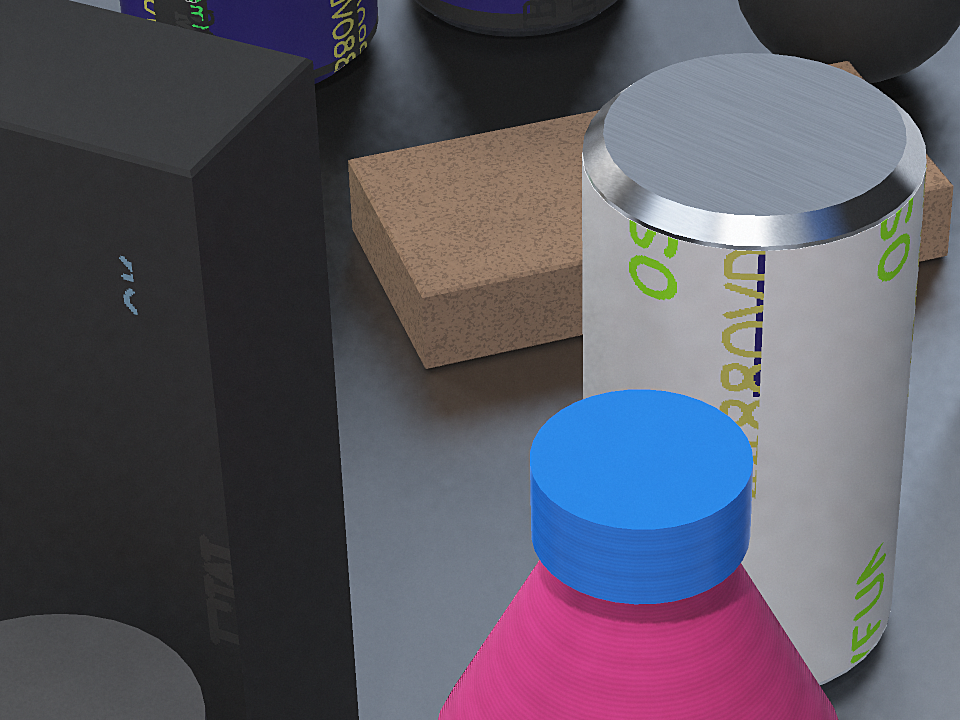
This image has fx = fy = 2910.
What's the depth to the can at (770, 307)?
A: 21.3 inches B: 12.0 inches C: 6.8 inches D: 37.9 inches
A
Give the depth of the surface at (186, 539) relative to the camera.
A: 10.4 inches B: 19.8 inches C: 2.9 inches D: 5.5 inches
B
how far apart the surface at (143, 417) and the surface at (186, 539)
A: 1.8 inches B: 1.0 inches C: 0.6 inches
B
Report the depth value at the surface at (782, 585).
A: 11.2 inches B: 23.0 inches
B
